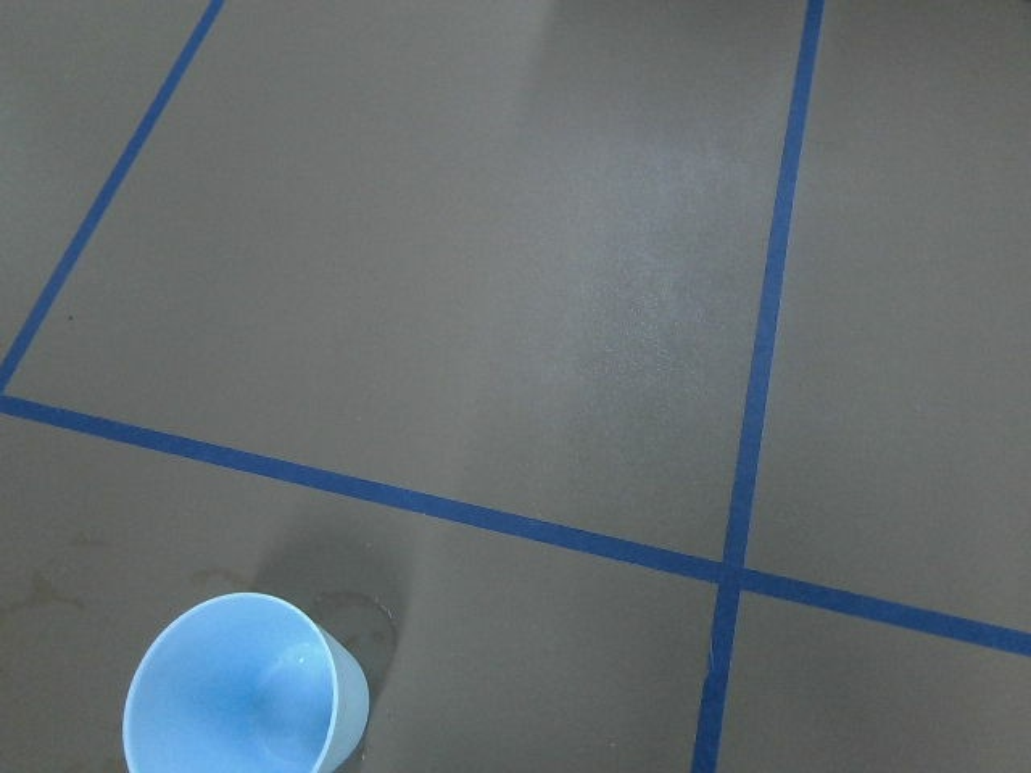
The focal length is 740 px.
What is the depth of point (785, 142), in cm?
43.1
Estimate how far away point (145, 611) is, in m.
0.353
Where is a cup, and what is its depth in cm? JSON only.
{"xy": [242, 688], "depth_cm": 32.2}
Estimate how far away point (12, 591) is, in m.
0.361
